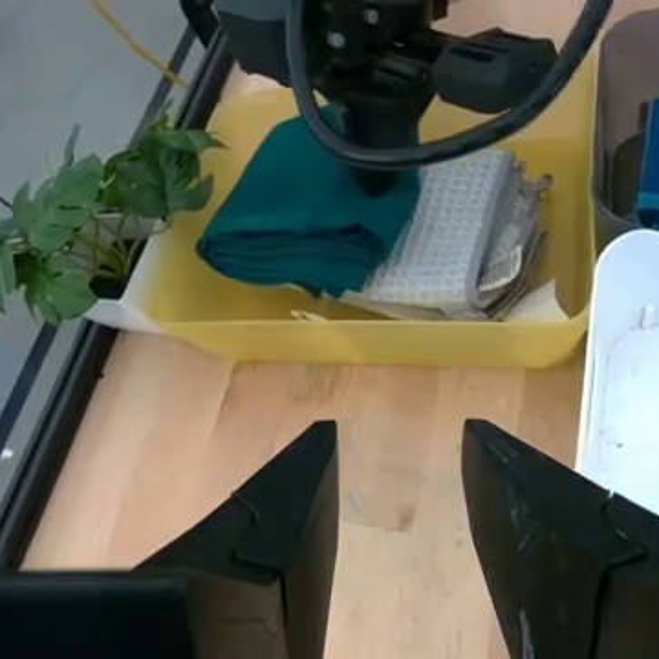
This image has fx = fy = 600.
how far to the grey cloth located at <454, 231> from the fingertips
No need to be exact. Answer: ~232 millimetres.
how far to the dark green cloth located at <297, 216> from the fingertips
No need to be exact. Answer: ~238 millimetres.
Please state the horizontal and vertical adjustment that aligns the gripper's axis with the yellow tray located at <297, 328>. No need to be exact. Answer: Left 34 millimetres; down 52 millimetres.
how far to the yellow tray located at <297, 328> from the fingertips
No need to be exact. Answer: ~218 millimetres.
